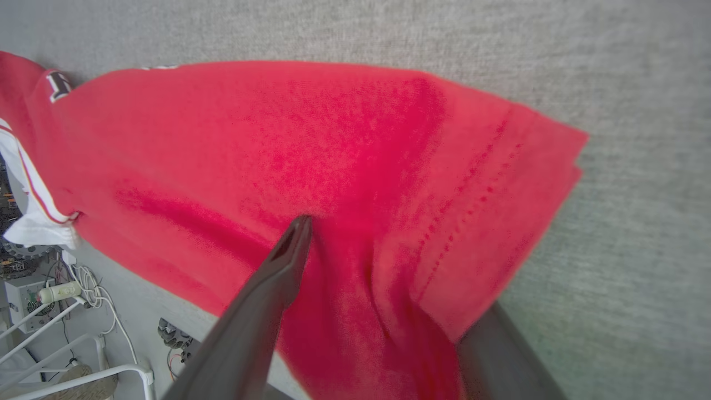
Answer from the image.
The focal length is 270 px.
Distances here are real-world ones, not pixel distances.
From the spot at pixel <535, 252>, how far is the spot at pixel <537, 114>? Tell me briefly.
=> Best guess: 0.039 m.
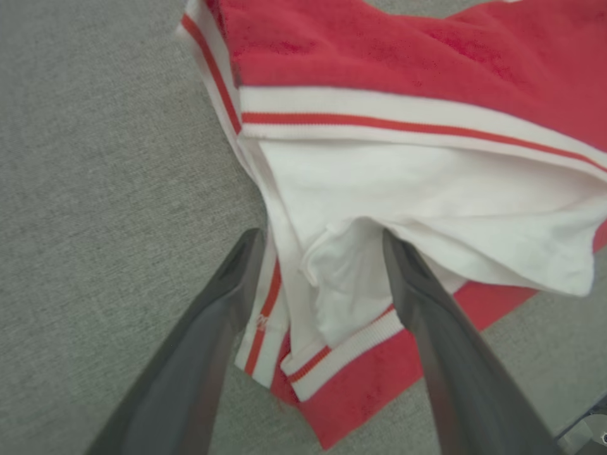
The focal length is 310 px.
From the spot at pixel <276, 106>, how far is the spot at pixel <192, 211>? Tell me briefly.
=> Best guess: 0.057 m.
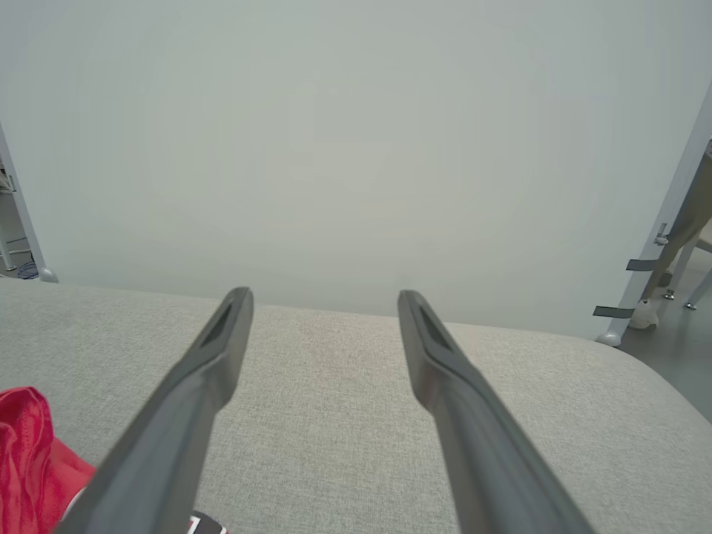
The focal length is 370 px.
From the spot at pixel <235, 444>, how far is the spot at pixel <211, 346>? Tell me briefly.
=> Best guess: 0.226 m.
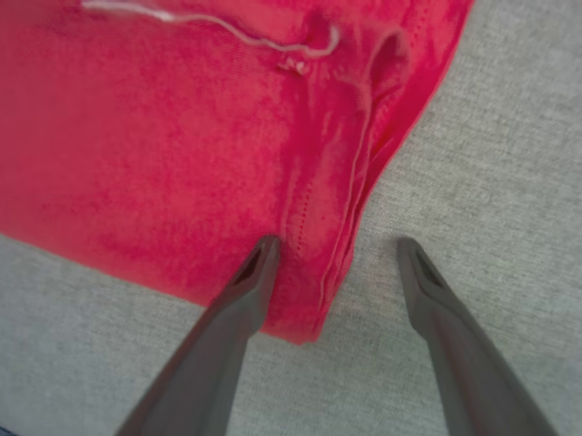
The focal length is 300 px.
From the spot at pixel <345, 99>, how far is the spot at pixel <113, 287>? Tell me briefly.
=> Best guess: 0.105 m.
